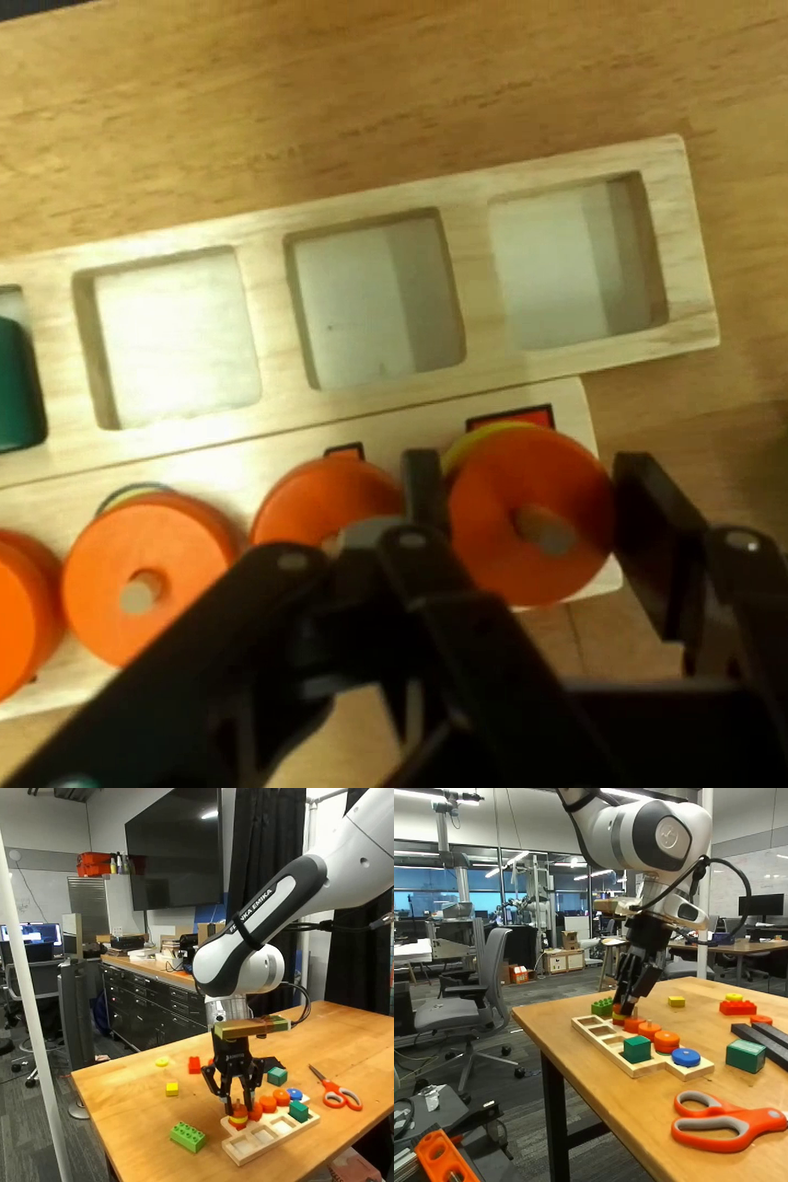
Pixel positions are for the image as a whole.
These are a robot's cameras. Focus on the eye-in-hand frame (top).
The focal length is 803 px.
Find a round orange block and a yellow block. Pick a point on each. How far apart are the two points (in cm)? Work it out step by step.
Round orange block: pixel (503, 508), depth ≈ 16.6 cm
Yellow block: pixel (465, 443), depth ≈ 17.7 cm
Difference across the image ≈ 1.4 cm
Depth difference = 17.7 − 16.6 = 1.1 cm
Distance = √(difference across the image² + depth difference²) = √(1.4² + 1.1²) = 1.8 cm
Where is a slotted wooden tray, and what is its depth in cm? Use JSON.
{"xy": [267, 373], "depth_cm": 19.1}
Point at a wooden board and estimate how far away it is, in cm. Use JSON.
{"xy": [34, 508], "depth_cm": 18.8}
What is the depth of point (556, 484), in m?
0.167
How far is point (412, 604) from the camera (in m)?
0.103
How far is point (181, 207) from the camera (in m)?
0.203
